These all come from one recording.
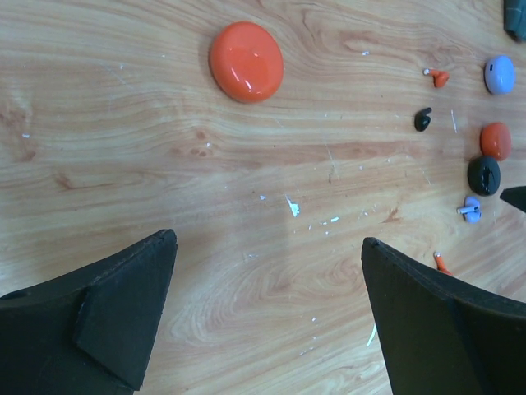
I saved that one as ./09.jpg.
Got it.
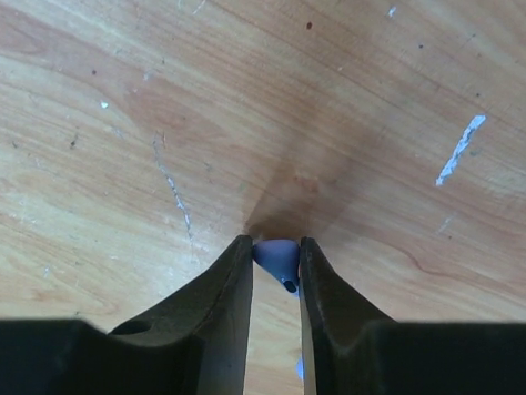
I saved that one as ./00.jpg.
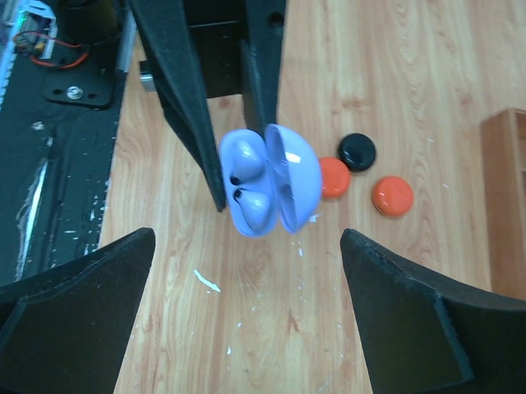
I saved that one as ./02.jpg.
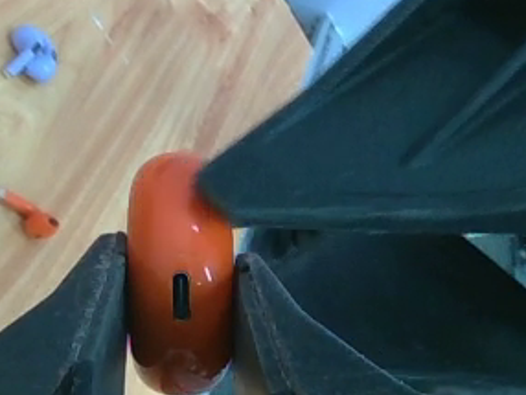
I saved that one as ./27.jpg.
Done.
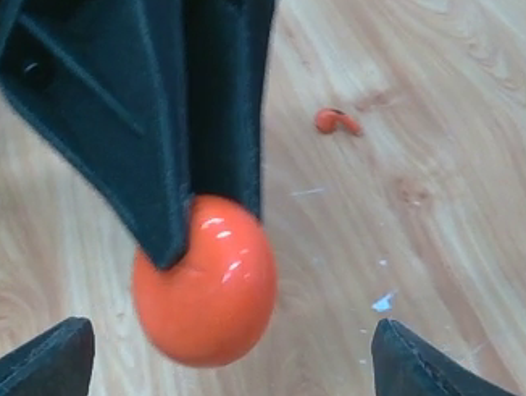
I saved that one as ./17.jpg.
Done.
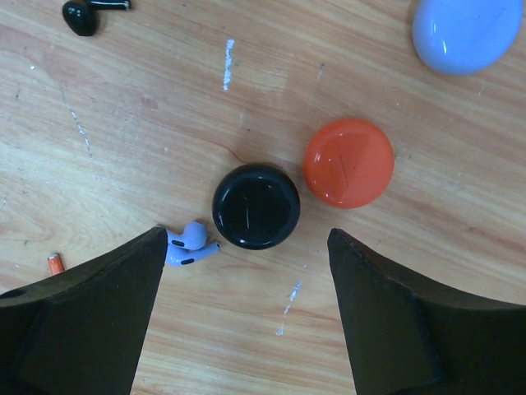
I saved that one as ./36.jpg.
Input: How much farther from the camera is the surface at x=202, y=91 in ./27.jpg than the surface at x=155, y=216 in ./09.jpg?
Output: 335 mm
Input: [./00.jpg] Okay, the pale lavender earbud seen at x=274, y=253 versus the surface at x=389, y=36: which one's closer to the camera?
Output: the surface at x=389, y=36
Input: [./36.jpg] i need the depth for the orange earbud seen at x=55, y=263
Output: approx. 194 mm
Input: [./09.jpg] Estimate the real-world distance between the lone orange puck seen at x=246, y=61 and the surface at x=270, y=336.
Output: approx. 181 mm
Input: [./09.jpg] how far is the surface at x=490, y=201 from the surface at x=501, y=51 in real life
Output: approx. 215 mm
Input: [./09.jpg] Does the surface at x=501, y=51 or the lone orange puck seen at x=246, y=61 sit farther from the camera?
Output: the surface at x=501, y=51
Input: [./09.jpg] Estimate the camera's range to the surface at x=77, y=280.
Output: approx. 86 mm
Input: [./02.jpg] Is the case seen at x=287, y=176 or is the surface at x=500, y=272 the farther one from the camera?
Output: the surface at x=500, y=272
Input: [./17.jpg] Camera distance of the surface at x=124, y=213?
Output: approx. 177 mm
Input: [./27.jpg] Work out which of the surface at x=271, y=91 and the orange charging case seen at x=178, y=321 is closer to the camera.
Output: the orange charging case seen at x=178, y=321
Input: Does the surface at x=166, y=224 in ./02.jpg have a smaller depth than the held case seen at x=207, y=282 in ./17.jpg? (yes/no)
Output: no
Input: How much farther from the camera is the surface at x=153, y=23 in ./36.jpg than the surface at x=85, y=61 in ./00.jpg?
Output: 48 mm
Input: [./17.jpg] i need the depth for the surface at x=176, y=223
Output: approx. 166 mm
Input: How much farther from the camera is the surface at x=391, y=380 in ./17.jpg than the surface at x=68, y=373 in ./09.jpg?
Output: 54 mm
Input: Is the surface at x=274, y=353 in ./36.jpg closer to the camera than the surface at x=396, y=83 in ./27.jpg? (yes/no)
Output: no
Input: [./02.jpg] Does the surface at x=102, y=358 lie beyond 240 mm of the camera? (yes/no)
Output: no
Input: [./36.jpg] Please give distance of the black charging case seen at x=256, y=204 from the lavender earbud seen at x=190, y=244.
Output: approx. 45 mm
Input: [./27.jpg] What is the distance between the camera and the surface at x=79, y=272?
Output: approx. 121 mm
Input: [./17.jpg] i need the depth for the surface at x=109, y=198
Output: approx. 179 mm
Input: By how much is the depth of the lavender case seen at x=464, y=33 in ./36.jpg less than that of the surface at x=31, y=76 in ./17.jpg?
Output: 33 mm
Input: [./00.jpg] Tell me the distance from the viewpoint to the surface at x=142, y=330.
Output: approx. 74 mm
